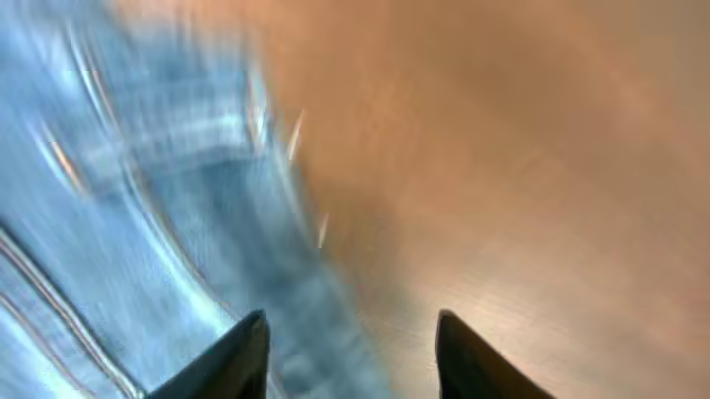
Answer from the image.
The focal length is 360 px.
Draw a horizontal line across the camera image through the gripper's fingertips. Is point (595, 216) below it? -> no
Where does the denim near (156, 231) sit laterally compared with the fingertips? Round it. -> 3 in to the left
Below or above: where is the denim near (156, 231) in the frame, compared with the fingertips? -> above
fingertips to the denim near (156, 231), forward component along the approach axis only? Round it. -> 2 in
